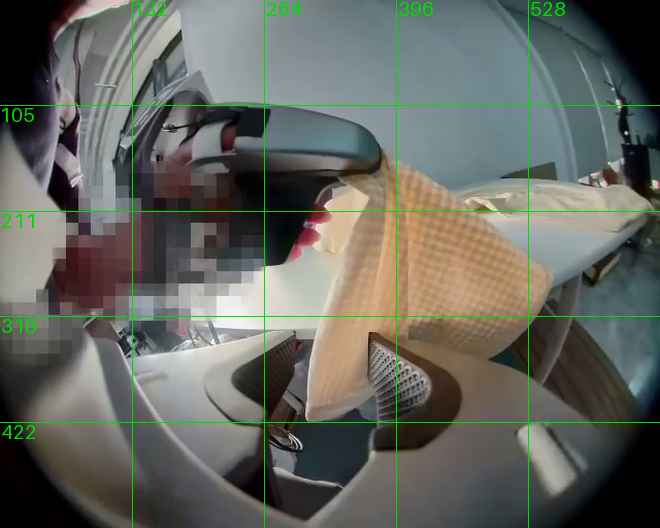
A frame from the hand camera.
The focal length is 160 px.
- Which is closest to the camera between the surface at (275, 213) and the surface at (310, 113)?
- The surface at (310, 113) is nearer the lens.
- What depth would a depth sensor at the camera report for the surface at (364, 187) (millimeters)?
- About 90 mm from the camera.
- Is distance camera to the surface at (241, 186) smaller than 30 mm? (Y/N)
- N
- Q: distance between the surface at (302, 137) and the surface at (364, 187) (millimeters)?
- approx 46 mm
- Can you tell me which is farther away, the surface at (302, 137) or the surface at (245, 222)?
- The farther one is the surface at (245, 222).
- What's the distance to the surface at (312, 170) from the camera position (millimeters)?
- That's 77 mm.
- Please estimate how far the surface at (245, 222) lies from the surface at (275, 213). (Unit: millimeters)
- Roughly 18 mm in a straight line.
